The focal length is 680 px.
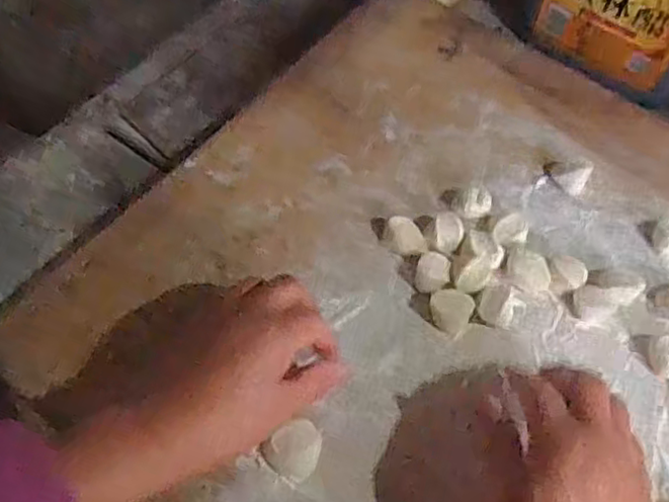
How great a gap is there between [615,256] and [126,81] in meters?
0.417

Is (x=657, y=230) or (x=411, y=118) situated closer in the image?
(x=657, y=230)

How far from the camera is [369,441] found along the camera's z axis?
1.391 ft

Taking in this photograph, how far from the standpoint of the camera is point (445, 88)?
22.20 inches

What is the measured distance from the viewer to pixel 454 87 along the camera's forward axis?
564 millimetres

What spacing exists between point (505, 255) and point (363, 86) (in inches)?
7.50

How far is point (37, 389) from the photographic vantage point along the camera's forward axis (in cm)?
42.5

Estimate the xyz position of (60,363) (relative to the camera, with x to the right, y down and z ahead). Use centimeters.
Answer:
(-17.6, 7.3, 43.6)

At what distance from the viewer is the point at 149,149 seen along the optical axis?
1.830ft

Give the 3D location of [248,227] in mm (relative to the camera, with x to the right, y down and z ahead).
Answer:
(-63, -17, 495)

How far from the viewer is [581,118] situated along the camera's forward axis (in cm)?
55.0

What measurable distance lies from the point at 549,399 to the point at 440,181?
0.205 metres

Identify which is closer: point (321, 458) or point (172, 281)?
point (321, 458)

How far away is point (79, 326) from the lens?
0.448 meters

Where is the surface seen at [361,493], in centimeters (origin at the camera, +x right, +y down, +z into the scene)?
(1.6, 14.6, 40.7)

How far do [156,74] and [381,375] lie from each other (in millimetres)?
324

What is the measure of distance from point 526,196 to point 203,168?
248mm

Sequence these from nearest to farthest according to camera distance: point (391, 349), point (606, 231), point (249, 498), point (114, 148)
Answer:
point (249, 498), point (391, 349), point (606, 231), point (114, 148)

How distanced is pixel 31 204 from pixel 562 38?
0.467 meters

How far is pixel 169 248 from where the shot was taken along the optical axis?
484 millimetres

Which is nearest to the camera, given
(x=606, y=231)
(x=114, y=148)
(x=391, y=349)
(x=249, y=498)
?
(x=249, y=498)

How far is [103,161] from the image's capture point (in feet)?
1.808

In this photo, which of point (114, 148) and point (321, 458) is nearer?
point (321, 458)
